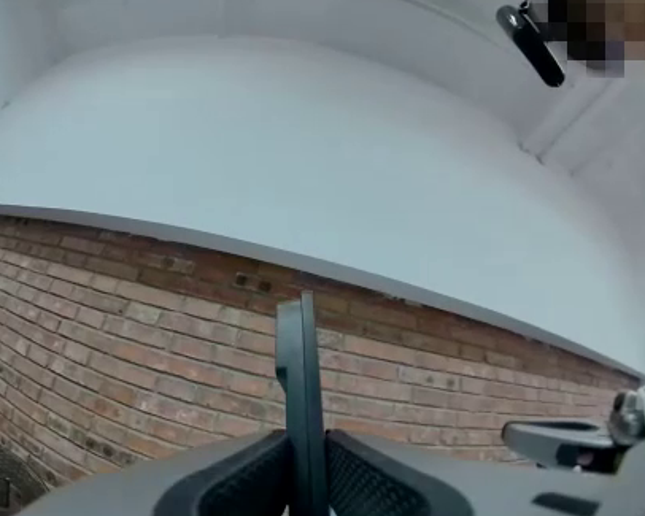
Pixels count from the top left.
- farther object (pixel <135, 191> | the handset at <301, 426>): Pixel <135, 191>.
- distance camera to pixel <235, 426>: 48.1 centimeters.
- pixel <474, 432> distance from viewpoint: 58.9 centimeters.
